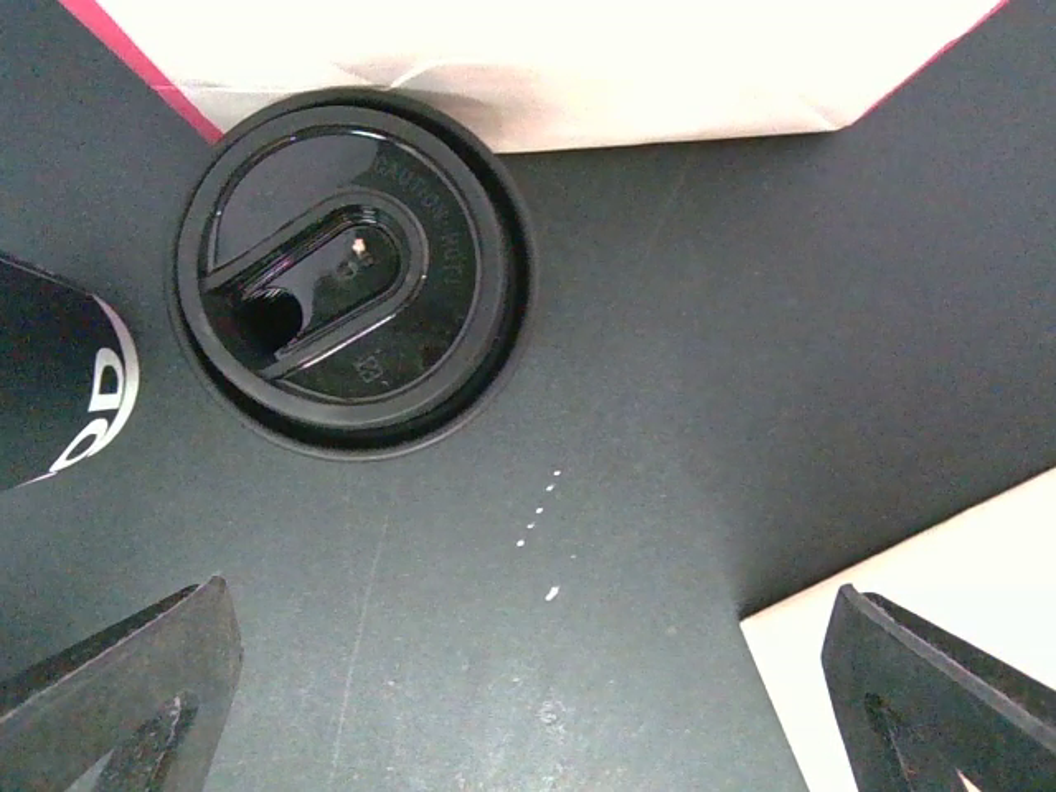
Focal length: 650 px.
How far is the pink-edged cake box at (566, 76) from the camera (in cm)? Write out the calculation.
Real size: about 20.2 cm
Opposite edges: (141, 76), (909, 76)
Size in the image = 909 - 141 = 768 px
Distance from the camera = focal length * real size / size in the image = 650 * 20.2 / 768 = 17.1 cm
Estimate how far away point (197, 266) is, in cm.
13.6
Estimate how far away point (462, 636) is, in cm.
22.1
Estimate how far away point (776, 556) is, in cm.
22.7
